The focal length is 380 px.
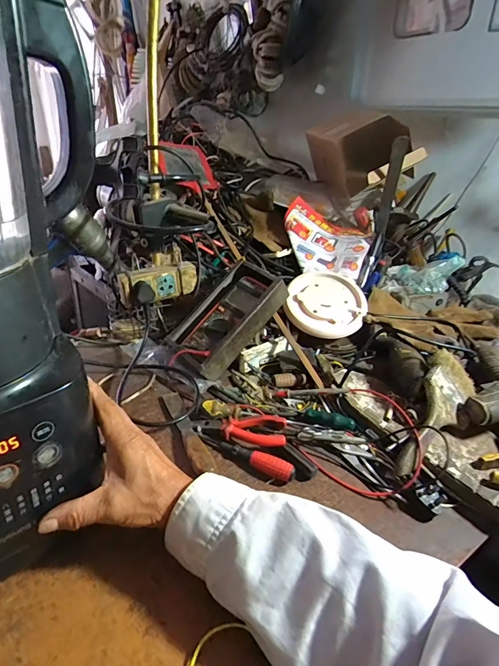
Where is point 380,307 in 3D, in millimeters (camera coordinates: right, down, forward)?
(259, -50, 751)

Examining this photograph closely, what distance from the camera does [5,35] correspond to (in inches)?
9.31

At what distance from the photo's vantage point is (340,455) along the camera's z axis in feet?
1.699

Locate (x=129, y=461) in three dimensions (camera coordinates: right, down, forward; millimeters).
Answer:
(-112, 120, 354)

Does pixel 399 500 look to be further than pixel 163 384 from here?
No

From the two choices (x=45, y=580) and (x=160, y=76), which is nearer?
(x=45, y=580)

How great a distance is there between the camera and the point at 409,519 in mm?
448

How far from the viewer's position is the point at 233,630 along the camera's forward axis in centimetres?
32.1

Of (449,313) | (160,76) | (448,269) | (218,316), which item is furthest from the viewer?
(160,76)

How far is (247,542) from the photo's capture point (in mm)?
323

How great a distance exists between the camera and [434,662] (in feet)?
0.839

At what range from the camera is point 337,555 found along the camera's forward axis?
312mm

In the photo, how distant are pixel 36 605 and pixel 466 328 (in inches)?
29.50

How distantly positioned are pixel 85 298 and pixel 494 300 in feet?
3.533

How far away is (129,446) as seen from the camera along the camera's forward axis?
1.187 feet

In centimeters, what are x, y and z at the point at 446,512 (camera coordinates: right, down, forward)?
(24.0, 21.8, 46.3)

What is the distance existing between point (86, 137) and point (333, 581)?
1.326 ft

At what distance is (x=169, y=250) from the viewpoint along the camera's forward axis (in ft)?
2.411

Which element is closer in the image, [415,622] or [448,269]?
[415,622]

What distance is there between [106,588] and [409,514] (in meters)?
0.339

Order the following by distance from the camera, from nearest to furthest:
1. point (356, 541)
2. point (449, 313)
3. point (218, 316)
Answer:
point (356, 541) < point (218, 316) < point (449, 313)

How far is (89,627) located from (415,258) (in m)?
1.007

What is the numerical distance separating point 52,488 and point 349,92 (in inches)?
47.50
